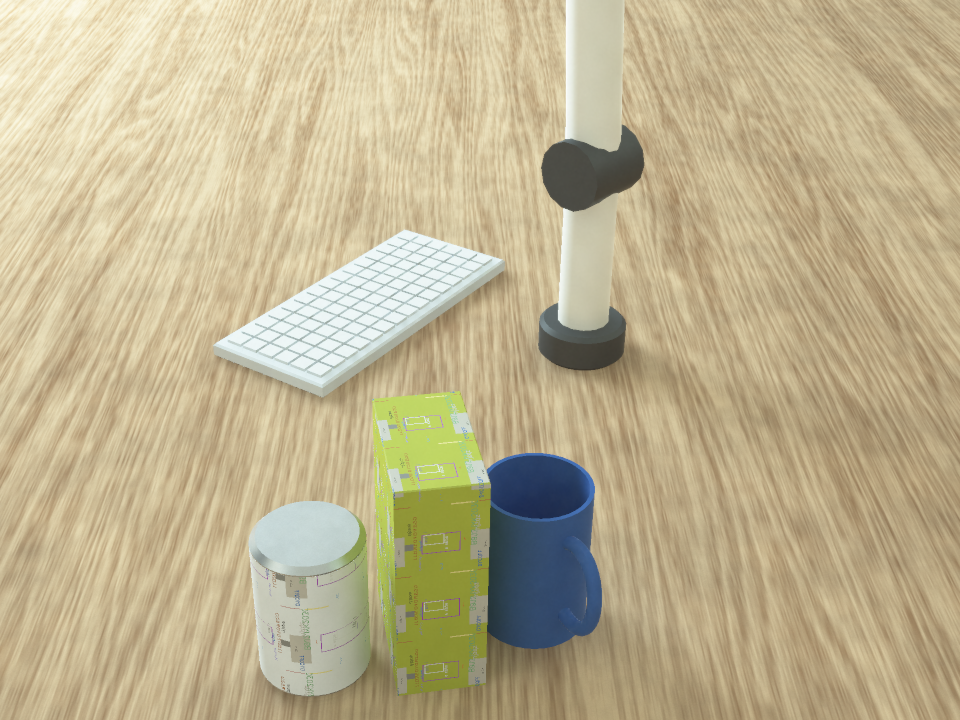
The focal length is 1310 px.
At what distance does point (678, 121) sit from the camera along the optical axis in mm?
1761

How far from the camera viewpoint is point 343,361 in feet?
3.898

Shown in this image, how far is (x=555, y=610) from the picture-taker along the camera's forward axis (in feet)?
2.898

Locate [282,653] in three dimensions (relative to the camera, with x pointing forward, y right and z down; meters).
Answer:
(0.836, -0.126, 0.187)

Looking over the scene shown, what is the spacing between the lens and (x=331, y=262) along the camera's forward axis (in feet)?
4.558

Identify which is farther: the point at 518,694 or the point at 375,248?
the point at 375,248

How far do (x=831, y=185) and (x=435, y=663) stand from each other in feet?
3.139

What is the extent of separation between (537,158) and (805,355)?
1.734 feet

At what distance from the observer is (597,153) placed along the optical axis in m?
1.108

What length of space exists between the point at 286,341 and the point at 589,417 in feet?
0.956

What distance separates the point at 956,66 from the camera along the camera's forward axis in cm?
197.7

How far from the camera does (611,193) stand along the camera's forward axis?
113.5 cm

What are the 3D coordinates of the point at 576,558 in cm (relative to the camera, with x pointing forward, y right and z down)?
(87.0, 6.4, 13.2)

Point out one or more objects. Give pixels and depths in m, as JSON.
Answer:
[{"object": "mug", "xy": [541, 552], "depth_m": 0.854}, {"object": "keyboard", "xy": [358, 312], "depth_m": 1.263}]

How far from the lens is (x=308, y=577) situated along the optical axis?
799mm

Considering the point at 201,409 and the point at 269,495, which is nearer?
the point at 269,495

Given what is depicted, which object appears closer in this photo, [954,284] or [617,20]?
[617,20]

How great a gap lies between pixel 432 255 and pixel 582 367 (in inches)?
9.91
